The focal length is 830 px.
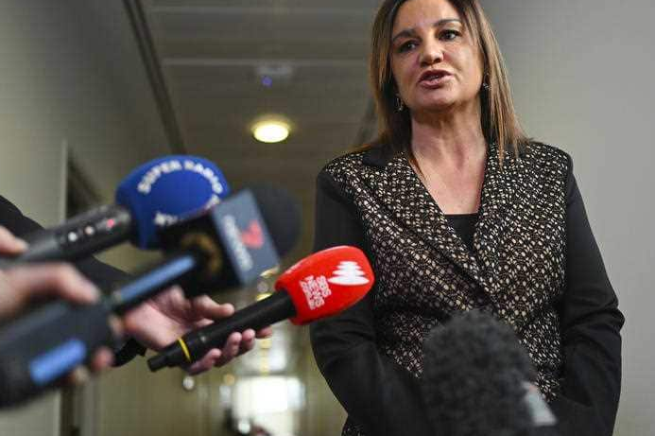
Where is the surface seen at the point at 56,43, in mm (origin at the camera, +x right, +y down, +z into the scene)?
(-1150, -737, 3511)

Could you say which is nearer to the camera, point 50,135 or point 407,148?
point 407,148

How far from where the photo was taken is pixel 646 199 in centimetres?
209

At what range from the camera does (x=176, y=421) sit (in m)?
8.04

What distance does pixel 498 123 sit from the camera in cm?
169

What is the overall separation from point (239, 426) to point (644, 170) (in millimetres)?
20581

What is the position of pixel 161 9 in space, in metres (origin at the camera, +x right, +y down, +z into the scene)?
(-0.78, -0.97, 3.87)

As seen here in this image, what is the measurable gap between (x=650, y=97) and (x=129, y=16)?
2.59 m

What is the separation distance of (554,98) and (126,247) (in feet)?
10.5

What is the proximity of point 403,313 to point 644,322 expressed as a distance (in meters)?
0.99

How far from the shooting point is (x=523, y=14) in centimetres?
307

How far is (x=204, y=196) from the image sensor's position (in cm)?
83

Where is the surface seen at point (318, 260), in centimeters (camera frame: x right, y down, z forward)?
(-1, 5, 91)

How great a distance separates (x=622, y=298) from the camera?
7.44ft

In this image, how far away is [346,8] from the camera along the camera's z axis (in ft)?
12.9

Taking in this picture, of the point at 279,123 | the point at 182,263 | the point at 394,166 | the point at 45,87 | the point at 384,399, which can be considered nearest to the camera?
the point at 182,263

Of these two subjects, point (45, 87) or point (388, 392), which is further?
point (45, 87)

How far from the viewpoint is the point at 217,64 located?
175 inches

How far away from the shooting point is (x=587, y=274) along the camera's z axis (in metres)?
1.48

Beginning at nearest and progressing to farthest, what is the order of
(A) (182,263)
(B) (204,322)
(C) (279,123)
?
(A) (182,263), (B) (204,322), (C) (279,123)

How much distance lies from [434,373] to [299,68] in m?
3.98

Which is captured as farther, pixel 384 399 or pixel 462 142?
pixel 462 142

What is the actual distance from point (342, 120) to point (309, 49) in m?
1.06
